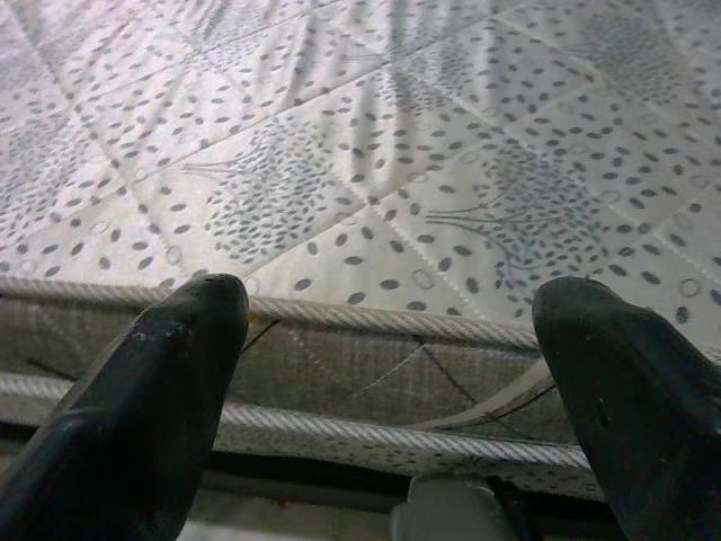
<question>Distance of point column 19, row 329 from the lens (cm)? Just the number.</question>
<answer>24.3</answer>
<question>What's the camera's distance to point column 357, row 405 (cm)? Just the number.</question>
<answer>23.5</answer>
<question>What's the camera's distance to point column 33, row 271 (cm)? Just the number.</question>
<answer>24.3</answer>
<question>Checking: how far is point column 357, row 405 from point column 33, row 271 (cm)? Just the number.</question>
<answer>18.6</answer>
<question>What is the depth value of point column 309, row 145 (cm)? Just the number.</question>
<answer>28.0</answer>
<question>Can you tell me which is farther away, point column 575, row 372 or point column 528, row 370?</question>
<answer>point column 528, row 370</answer>
